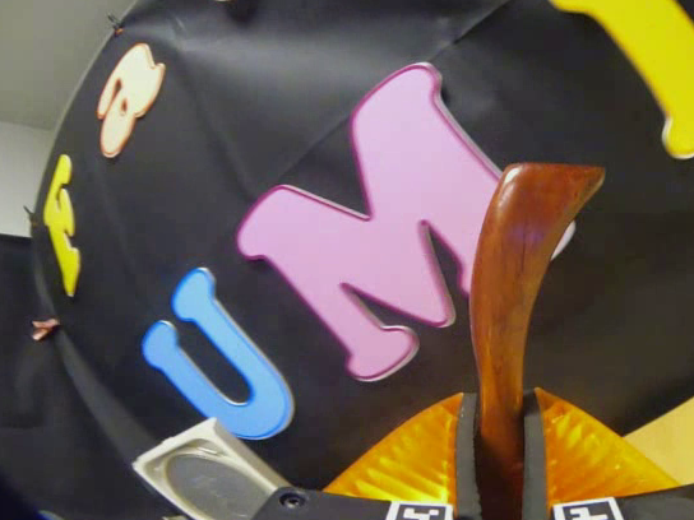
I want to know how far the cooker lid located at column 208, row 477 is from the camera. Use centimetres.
43.7 cm
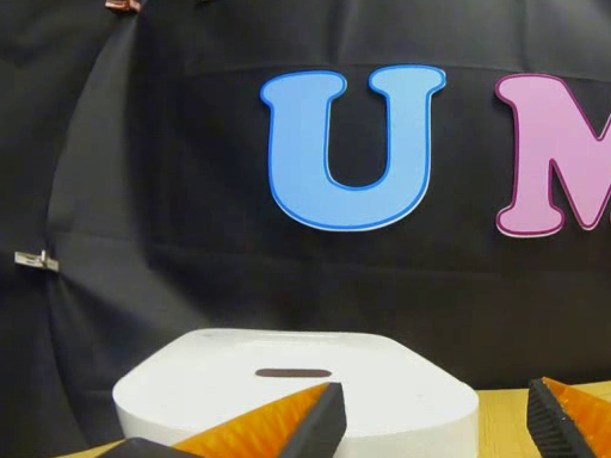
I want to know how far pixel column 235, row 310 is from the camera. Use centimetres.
72.8 cm
